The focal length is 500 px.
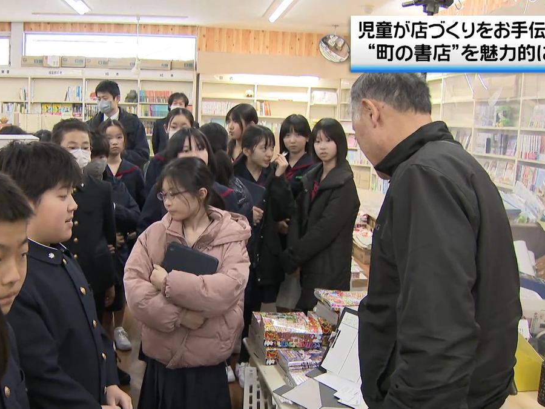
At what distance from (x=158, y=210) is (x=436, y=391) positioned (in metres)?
1.77

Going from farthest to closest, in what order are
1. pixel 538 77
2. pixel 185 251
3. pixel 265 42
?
1. pixel 265 42
2. pixel 538 77
3. pixel 185 251

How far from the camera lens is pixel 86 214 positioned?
231 cm

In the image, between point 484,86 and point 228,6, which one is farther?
point 228,6

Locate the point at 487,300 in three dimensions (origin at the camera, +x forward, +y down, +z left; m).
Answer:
(1.13, 0.21, -0.47)

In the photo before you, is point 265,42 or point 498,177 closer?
point 498,177

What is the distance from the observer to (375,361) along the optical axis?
49.4 inches

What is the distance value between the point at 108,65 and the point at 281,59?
3.12 m

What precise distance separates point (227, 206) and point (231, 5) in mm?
5959

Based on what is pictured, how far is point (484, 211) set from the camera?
1114 mm

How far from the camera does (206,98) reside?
9.19 metres

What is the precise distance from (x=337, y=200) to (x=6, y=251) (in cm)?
202

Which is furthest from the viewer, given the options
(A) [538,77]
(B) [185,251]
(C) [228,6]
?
(C) [228,6]

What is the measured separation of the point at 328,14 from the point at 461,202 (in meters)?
7.65

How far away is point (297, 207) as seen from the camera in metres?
3.01

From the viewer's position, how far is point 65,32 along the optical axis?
9222 millimetres

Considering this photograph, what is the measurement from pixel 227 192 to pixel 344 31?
7.73m

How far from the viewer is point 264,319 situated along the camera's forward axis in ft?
7.22

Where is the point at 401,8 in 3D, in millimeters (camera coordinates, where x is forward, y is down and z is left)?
(7453, -2853, -1862)

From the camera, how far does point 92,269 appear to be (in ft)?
7.91

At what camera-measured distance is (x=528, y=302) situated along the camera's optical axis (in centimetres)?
210

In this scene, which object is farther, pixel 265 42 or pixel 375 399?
pixel 265 42

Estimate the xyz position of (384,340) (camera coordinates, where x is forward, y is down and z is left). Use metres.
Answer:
(1.25, 0.33, -0.27)
